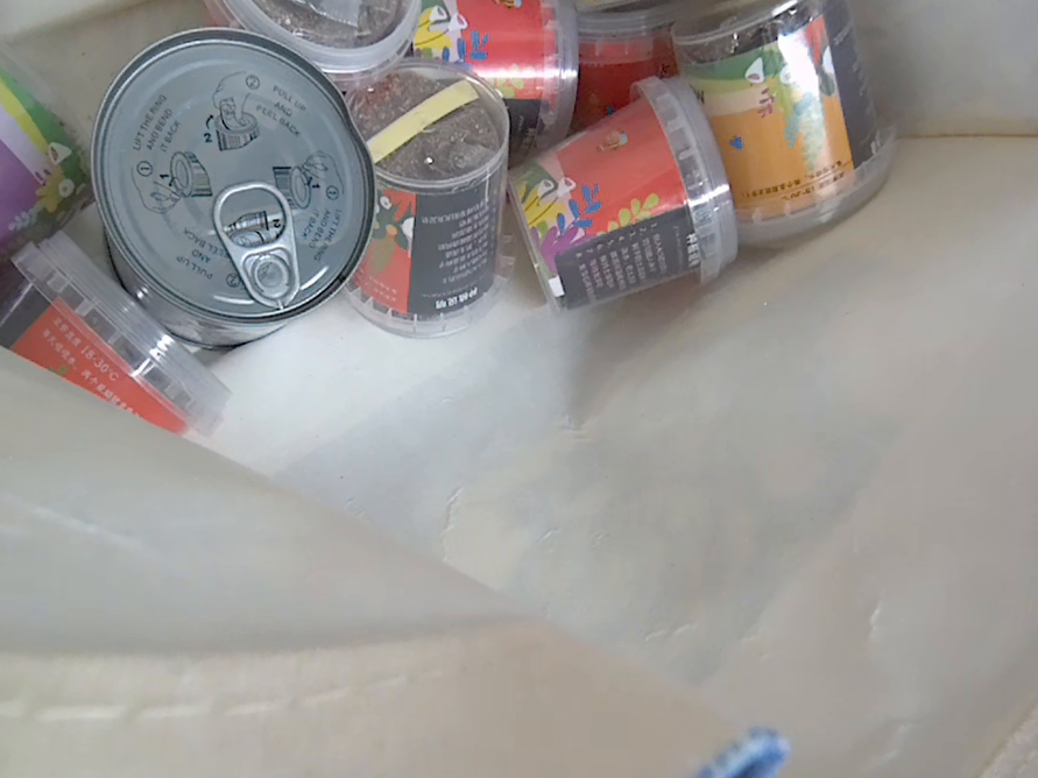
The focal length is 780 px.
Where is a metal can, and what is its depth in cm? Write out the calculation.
Pixel: (234, 175)
Edges: (106, 236), (352, 125)
Apparent size = sqrt((352 - 106)^2 + (236 - 125)^2) = 270 px
Physical size ≈ 7.3 cm
Distance from the camera = focal length * physical size / apparent size = 780 * 7.3 / 270 = 21.1 cm
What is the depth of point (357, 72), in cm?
23.2
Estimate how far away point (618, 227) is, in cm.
27.1
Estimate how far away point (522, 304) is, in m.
0.304
